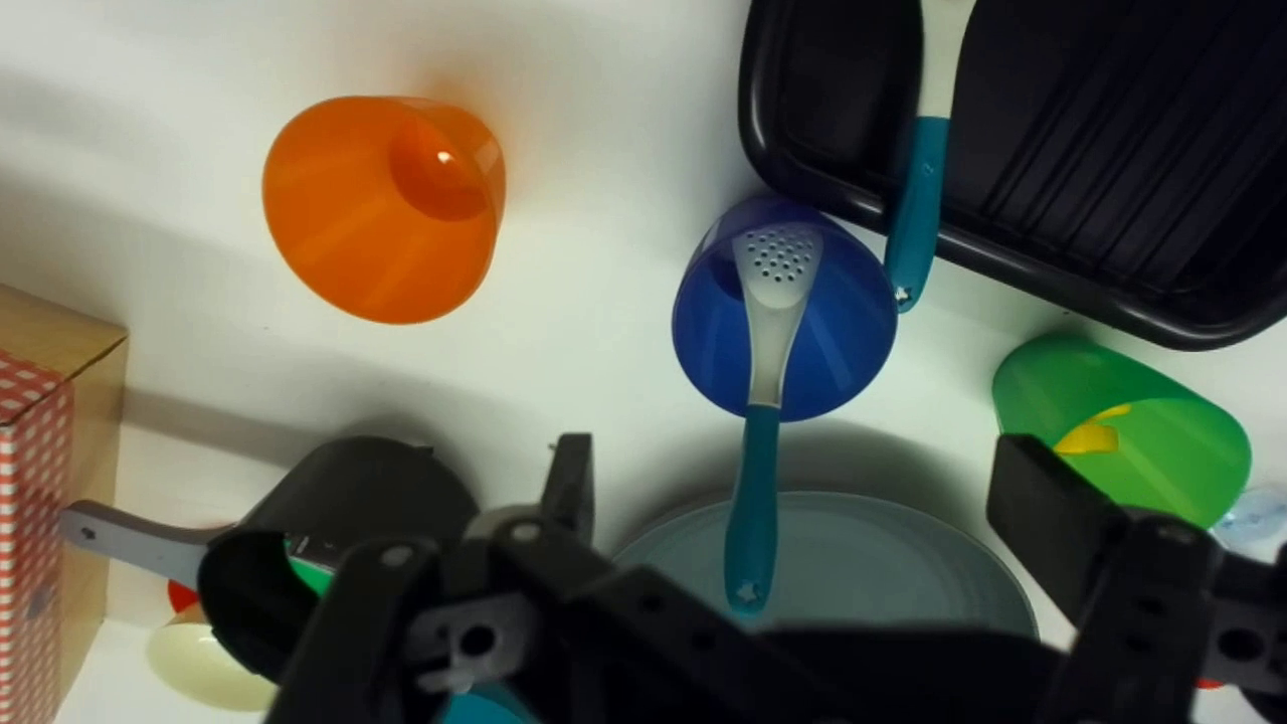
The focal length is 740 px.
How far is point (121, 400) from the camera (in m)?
0.379
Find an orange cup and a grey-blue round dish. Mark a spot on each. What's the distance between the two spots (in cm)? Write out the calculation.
Orange cup: pixel (382, 211), depth: about 30.6 cm
Grey-blue round dish: pixel (896, 563), depth: about 39.9 cm
Difference across the image: about 29.9 cm
Depth difference = 39.9 - 30.6 = 9.3 cm
Straight-line distance = sqrt(difference across the image^2 + depth difference^2) = sqrt(29.9^2 + 9.3^2) = 31.3 cm
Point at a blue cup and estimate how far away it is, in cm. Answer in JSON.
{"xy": [844, 333], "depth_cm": 26.7}
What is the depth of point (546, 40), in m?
0.291
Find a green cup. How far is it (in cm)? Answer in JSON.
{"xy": [1186, 442], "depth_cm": 29.8}
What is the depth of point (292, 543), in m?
0.347
